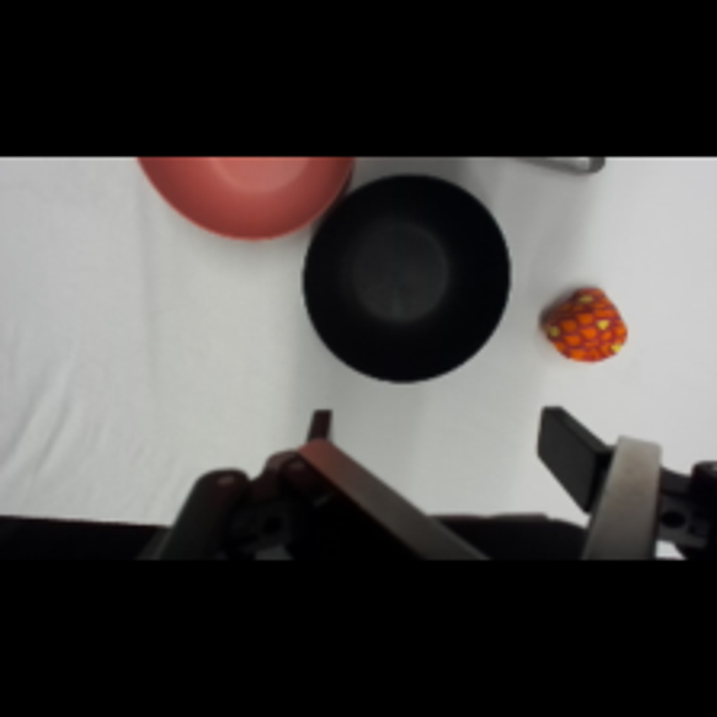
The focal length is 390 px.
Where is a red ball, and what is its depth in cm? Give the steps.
Location: (584, 324)
Endpoints: (563, 299), (607, 358)
Size in pixels = √((607 - 563)² + (358 - 299)²) = 74 px
Physical size ≈ 6.7 cm
Distance from the camera = focal length × physical size / size in pixels = 390 × 6.7 / 74 = 35.3 cm
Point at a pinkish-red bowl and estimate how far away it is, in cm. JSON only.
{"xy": [244, 190], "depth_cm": 35.6}
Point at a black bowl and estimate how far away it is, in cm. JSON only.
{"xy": [408, 276], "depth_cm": 38.1}
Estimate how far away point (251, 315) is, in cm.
39.7
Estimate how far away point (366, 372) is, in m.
0.36
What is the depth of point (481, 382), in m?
0.42
